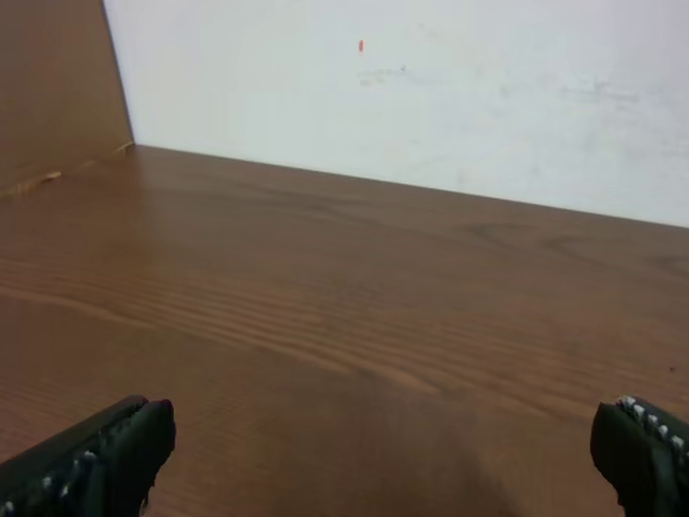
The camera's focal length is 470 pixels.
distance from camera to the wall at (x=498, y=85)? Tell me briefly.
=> Looks like 0.527 meters.
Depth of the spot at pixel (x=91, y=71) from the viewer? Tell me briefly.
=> Close to 0.646 meters.
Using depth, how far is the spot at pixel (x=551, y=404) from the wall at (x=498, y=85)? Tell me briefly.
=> The distance is about 0.375 meters.
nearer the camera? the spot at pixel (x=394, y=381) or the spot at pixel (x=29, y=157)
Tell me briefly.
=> The spot at pixel (x=394, y=381), by the look of it.
